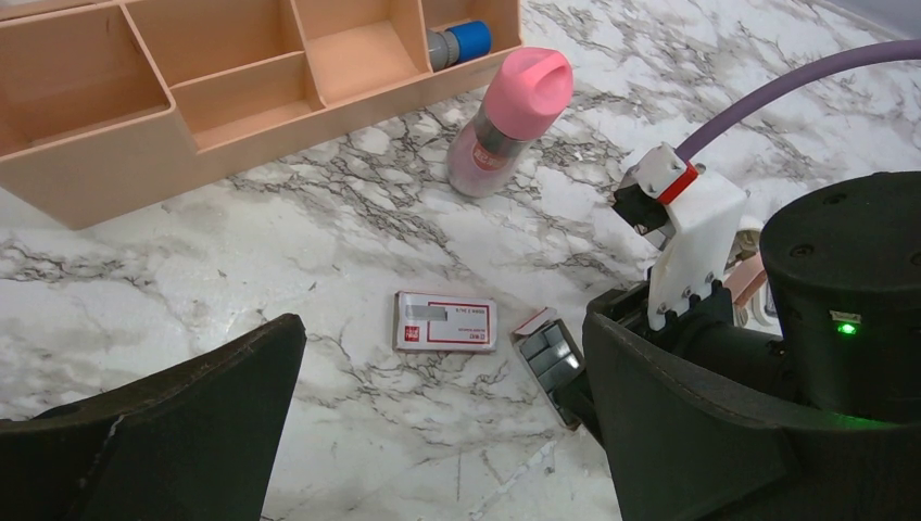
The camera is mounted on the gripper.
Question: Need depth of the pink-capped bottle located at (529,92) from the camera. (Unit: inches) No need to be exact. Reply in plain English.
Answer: The pink-capped bottle located at (529,92) sits about 9 inches away.

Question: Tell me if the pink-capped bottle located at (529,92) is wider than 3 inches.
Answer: no

